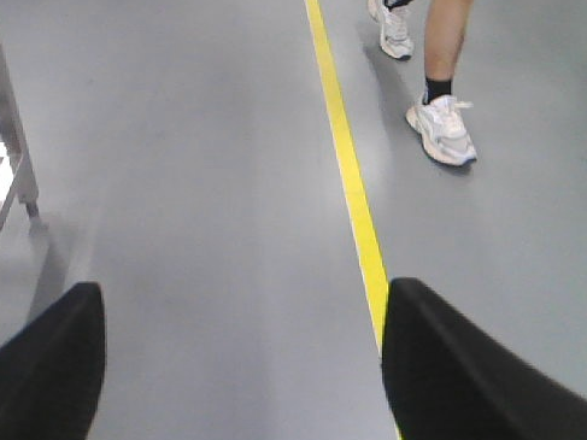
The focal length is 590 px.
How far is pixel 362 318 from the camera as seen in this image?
4.272 feet

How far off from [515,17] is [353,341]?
1754 millimetres

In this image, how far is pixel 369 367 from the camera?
1.228 m

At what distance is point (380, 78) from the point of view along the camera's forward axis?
198.7cm

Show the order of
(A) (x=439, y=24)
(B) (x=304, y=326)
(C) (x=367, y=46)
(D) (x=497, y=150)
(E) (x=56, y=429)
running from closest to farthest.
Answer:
(E) (x=56, y=429), (B) (x=304, y=326), (A) (x=439, y=24), (D) (x=497, y=150), (C) (x=367, y=46)

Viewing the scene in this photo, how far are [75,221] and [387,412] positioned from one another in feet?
2.652

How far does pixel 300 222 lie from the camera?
1.477 m

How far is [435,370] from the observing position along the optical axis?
0.099 metres

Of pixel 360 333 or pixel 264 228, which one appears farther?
pixel 264 228

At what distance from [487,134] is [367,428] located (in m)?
1.043

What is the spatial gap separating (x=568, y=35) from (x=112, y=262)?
196.9 centimetres

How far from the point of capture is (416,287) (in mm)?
115

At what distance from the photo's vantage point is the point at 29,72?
1781mm

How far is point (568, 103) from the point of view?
6.595 ft

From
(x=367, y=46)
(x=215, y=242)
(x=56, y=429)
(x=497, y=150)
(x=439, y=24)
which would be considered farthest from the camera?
(x=367, y=46)

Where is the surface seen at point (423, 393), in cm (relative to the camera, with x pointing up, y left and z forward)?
(-2.9, -2.1, 10.5)

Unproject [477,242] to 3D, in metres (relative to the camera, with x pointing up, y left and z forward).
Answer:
(-0.053, -0.446, 1.503)

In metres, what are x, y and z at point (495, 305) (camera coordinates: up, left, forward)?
(-0.185, -0.442, 1.374)

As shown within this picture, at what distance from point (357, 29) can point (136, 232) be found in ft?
4.155

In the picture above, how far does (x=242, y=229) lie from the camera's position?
1.437 metres

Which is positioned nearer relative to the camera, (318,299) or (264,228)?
(318,299)

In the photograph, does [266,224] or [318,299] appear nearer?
[318,299]

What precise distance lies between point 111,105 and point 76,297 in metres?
1.721
